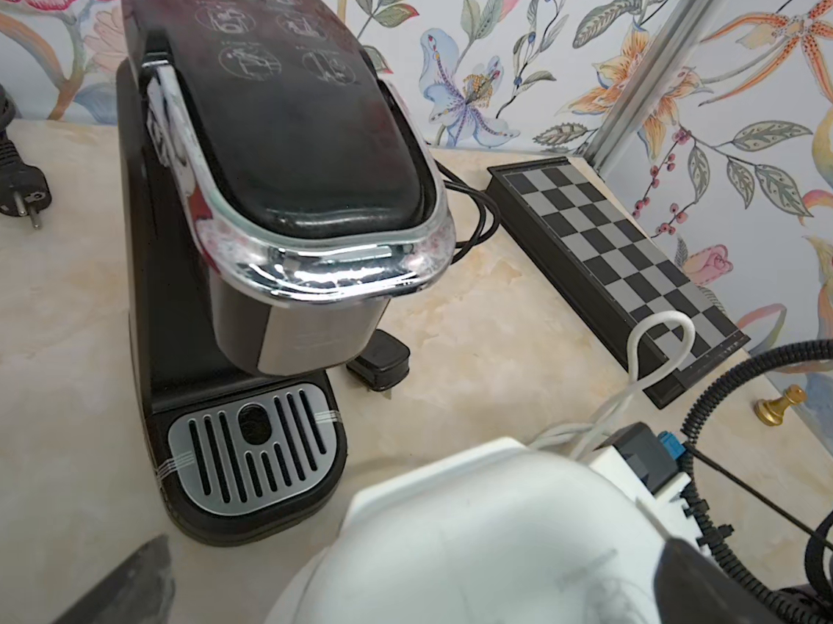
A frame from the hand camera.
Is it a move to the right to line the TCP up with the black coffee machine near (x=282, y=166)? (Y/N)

N

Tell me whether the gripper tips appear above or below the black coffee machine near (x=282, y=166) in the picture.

below

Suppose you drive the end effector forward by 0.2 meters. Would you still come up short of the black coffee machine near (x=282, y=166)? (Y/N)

N

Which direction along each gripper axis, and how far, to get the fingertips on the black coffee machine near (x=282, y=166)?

left: 0.043 meters; up: 0.049 meters; forward: 0.098 meters

